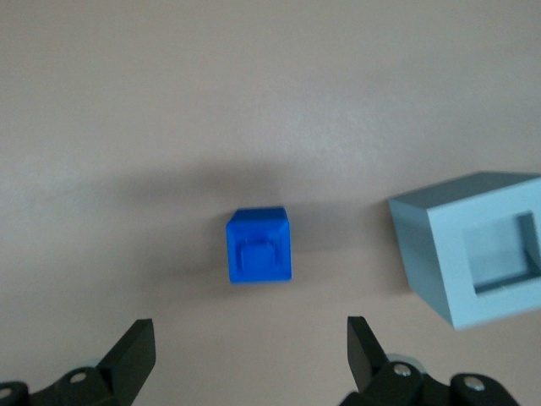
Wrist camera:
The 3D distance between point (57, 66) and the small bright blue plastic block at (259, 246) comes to 24.5 cm.
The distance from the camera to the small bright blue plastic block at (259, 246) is 21.2 cm.
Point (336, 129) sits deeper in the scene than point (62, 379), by 19.2 cm.
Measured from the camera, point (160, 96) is 28.5 cm away.
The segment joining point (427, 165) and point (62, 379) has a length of 29.0 cm.
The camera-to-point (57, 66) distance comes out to 28.3 cm.
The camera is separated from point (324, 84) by 28.3 cm.
